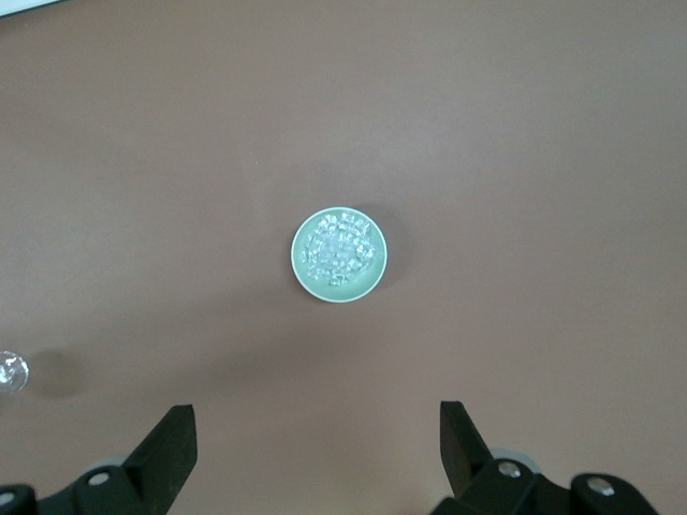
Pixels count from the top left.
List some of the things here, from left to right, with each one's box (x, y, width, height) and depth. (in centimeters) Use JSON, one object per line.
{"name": "clear glass", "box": [0, 351, 29, 43], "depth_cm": 65.5}
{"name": "mint green bowl", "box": [291, 207, 97, 96], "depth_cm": 60.1}

